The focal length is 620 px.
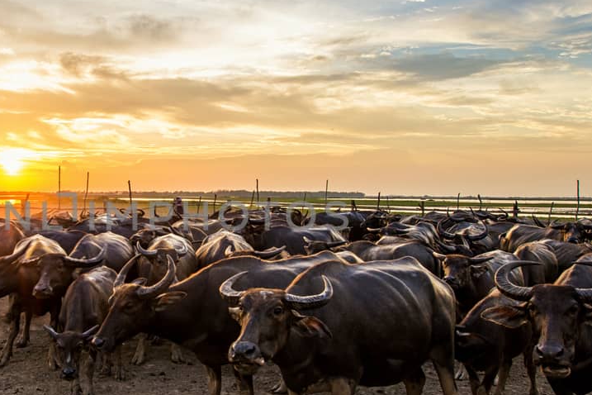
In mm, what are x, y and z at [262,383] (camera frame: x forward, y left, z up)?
(9347, 534, -2791)

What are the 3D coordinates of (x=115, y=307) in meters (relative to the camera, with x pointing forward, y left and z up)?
(7.36, 2.23, -1.38)

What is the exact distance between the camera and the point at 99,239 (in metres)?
12.8

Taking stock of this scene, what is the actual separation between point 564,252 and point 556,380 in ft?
20.2

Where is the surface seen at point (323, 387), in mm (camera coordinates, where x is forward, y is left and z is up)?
(6611, -238, -1976)

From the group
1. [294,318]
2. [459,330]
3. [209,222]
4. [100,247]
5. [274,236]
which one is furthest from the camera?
[209,222]

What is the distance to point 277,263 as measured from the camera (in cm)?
802

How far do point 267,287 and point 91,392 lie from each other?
2.96 m

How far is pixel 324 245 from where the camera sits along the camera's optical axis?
14112 millimetres

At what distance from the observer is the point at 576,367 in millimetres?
6572

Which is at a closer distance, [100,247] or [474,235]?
[100,247]

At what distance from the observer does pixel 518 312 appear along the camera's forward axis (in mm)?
6717

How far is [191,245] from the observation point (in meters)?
13.1

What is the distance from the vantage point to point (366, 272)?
714 cm

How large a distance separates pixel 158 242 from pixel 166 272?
2213 millimetres

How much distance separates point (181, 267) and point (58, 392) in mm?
3187

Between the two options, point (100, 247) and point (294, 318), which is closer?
point (294, 318)

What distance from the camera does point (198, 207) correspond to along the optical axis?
4855cm

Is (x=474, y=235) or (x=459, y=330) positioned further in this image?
(x=474, y=235)

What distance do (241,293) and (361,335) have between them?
4.25ft

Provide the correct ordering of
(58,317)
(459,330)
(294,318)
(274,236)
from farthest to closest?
(274,236) > (58,317) > (459,330) > (294,318)

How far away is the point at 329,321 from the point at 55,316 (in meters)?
5.34

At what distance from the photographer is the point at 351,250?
41.7 feet
